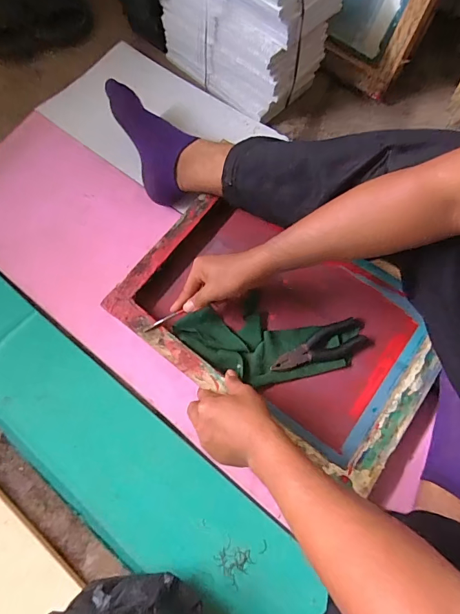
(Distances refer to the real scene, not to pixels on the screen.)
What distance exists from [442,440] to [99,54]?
40.06 inches

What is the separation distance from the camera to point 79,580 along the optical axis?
54.2 cm

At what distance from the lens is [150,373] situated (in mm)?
616

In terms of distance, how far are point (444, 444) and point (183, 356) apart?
0.374m

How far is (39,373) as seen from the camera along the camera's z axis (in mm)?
624

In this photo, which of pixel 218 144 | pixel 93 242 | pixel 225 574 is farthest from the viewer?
pixel 93 242

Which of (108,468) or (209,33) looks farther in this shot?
(209,33)

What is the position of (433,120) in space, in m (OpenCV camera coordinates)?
(0.398, -0.366, 0.705)

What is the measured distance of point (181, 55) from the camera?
75.5 centimetres

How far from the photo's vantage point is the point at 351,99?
72.3 centimetres

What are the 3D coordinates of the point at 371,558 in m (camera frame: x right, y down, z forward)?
(0.112, 0.195, 0.320)

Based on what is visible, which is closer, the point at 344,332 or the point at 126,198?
the point at 344,332

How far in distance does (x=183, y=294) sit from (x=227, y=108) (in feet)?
1.361

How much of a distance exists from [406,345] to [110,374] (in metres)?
0.457

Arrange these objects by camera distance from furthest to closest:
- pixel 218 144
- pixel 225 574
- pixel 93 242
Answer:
1. pixel 93 242
2. pixel 218 144
3. pixel 225 574

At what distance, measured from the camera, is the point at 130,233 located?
0.674 metres

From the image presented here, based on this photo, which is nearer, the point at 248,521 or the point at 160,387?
the point at 248,521

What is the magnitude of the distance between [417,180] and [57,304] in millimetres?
566

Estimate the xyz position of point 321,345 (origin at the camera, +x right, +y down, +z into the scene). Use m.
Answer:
(0.142, 0.054, 0.594)

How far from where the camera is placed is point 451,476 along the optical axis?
1.655 ft

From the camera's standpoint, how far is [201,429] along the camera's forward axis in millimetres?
505

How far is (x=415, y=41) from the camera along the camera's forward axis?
0.615 meters

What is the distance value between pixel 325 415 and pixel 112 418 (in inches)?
12.47
